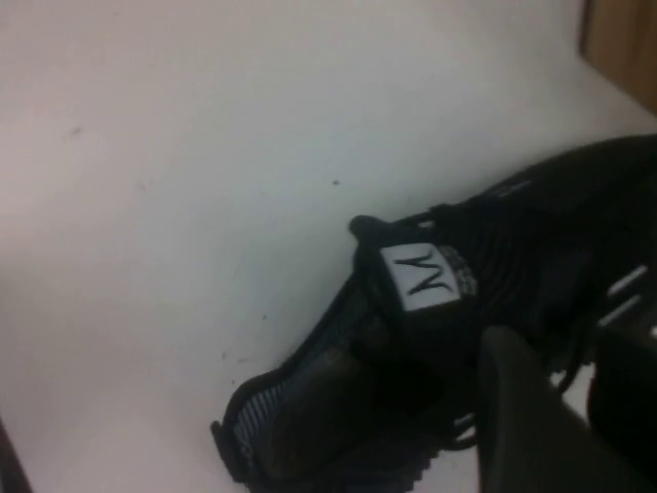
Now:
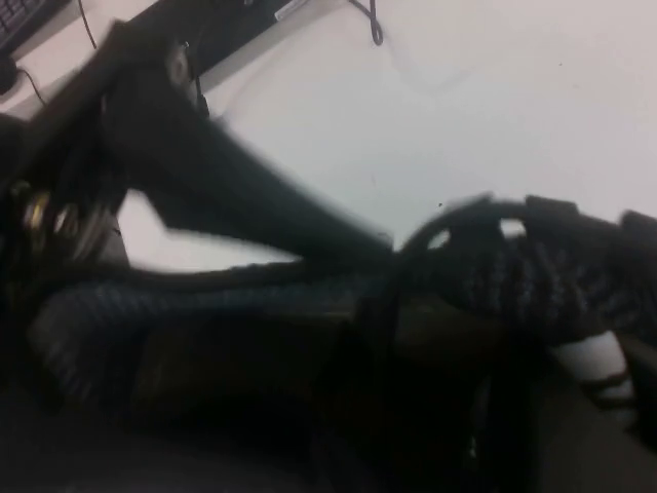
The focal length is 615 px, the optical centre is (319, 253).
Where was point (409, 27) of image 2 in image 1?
out of view
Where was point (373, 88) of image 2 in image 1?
out of view
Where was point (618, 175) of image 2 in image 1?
out of view
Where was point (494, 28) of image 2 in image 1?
out of view
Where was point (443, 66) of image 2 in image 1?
out of view
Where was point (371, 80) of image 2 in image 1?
out of view
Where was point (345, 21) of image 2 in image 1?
out of view
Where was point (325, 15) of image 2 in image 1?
out of view
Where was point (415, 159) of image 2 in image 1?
out of view
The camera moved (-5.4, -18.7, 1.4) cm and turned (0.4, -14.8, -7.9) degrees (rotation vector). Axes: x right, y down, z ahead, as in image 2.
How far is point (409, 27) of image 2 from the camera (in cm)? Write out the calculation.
In image 1: out of view, so can't triangulate
Depth by eye ≈ 62.5 cm
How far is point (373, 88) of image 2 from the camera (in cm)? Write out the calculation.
In image 1: out of view, so can't triangulate
Depth by eye ≈ 60.1 cm
